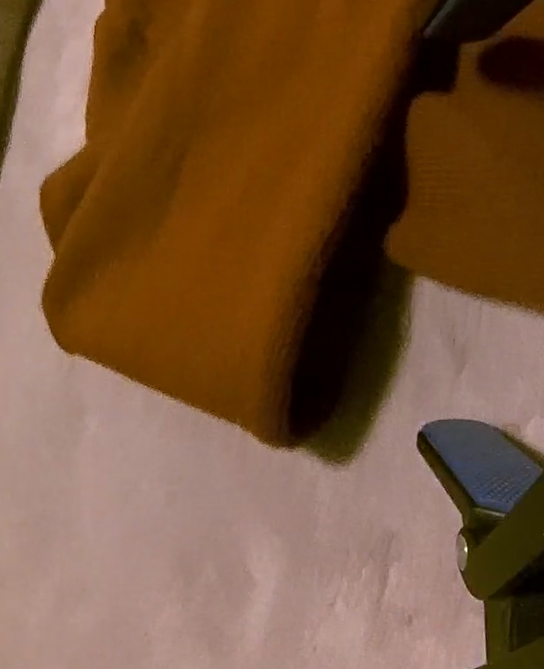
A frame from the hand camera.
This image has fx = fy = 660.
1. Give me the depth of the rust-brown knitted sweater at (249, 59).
0.191 m.
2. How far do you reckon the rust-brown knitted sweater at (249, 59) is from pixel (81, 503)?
0.232 m.
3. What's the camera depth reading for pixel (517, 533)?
0.084 m.
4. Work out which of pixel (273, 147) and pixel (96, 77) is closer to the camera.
Pixel (273, 147).
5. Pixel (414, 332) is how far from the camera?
0.174 m.
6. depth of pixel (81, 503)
0.318 m.
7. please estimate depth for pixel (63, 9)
0.390 m.
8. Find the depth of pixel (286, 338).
0.161 m.
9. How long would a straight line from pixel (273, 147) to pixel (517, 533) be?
0.129 m.
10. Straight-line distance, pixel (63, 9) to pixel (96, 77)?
0.145 m.
